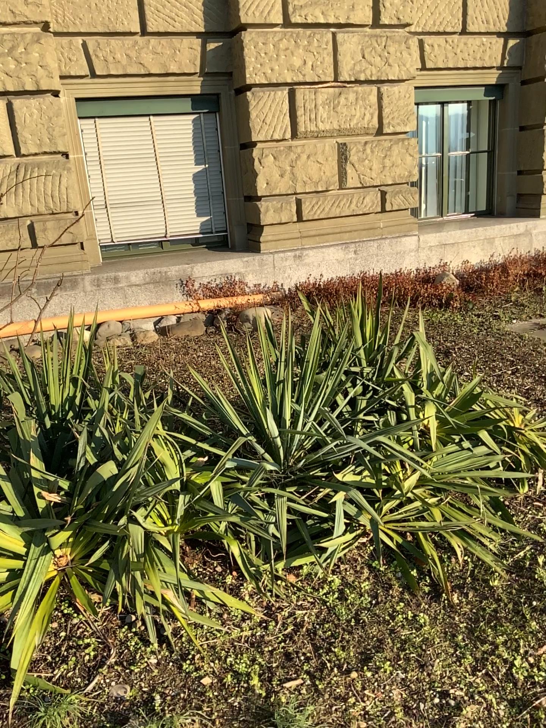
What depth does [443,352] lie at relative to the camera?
4.27 m

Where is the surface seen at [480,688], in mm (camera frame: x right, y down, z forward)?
(601, 957, 1735)

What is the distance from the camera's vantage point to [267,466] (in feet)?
7.44

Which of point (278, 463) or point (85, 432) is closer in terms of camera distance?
point (85, 432)

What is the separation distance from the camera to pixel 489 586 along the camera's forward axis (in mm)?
2104

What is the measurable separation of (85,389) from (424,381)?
4.60 feet

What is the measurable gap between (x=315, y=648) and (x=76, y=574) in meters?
0.81

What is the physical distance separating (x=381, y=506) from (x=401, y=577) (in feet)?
0.94

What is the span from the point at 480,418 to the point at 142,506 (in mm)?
1619

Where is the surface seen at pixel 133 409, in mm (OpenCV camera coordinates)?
(-481, 186, 2098)

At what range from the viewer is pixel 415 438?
245 cm

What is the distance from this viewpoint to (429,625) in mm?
1949

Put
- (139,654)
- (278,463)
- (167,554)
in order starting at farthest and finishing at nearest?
(278,463), (167,554), (139,654)

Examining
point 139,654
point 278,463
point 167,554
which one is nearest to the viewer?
point 139,654

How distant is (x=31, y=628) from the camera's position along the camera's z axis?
1.74 meters

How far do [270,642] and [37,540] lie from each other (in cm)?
84

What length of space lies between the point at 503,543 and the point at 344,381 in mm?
877

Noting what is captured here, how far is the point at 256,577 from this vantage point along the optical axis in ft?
7.06

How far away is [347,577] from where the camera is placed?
2.15m

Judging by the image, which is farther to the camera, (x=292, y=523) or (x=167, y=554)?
(x=292, y=523)

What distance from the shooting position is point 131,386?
212cm

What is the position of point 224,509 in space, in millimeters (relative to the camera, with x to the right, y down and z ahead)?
(-172, 559, 2199)
